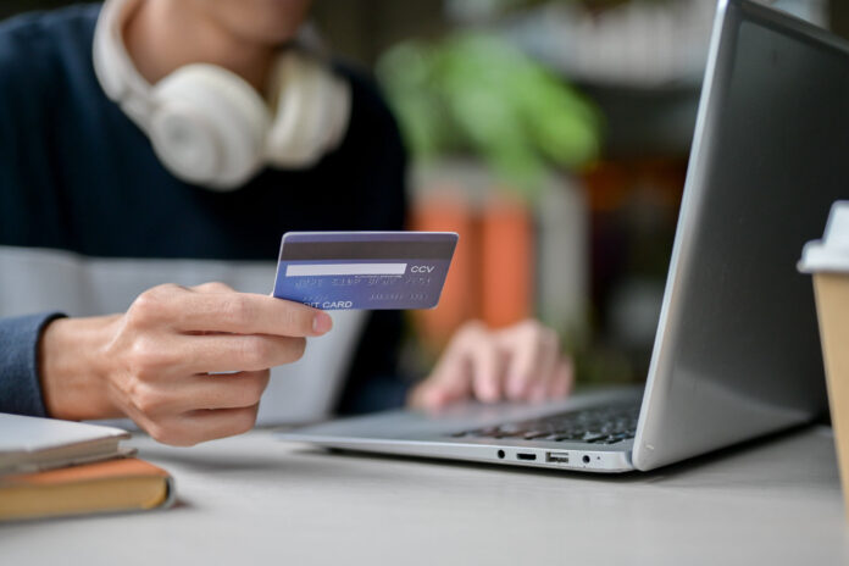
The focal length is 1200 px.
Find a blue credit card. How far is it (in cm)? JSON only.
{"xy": [365, 268], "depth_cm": 55.2}
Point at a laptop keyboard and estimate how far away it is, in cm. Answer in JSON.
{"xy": [569, 427], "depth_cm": 64.8}
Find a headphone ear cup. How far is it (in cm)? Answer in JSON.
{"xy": [209, 126], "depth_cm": 80.5}
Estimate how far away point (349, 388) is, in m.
0.999
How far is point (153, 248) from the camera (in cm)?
91.5
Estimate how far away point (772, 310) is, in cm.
60.1
